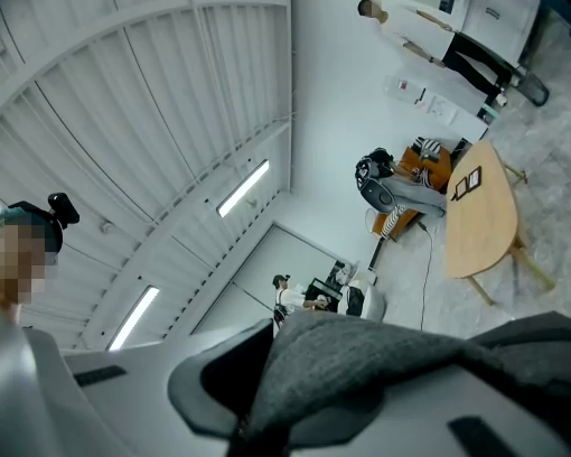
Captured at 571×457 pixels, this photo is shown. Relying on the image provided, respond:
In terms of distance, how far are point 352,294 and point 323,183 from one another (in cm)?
230.1

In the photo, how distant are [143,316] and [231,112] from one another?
298.2cm

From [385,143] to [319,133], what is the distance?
108.5 centimetres

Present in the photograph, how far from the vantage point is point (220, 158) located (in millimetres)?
1997

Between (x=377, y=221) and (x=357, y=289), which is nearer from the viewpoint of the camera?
(x=357, y=289)

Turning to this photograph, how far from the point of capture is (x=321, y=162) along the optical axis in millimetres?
3101

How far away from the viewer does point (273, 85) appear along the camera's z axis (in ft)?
6.818

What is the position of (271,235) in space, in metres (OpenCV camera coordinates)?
(-0.319, 0.164, 3.801)

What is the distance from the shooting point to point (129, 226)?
130.5 cm

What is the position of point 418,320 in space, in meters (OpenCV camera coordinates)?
(1.146, 0.779, 1.111)

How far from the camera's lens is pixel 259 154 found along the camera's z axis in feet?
8.744

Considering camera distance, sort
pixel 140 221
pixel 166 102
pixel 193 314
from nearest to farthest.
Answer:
pixel 166 102 → pixel 140 221 → pixel 193 314

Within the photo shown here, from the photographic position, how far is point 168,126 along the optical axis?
4.056 ft

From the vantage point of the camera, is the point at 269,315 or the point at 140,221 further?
the point at 269,315

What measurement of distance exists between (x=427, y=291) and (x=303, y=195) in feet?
10.961

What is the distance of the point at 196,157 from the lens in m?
1.692

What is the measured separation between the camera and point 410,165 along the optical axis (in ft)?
6.291

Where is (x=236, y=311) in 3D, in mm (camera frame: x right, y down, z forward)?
(-959, 1630, 3019)

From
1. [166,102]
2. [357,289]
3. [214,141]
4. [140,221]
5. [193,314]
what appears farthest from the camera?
[193,314]

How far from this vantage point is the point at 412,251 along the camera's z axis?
1947 millimetres

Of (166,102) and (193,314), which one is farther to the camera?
(193,314)

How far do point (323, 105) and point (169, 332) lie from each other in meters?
4.723

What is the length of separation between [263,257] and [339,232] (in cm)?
177.5
